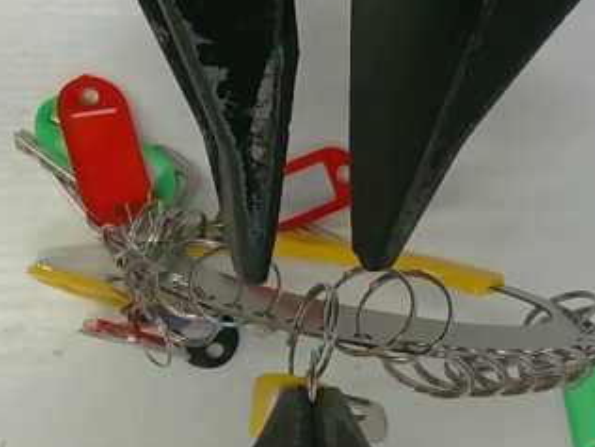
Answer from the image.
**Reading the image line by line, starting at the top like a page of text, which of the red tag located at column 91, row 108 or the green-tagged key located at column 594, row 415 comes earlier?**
the red tag

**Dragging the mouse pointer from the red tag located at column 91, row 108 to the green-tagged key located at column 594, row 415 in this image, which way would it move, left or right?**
right

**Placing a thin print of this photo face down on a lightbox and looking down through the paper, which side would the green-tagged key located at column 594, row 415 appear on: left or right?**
left

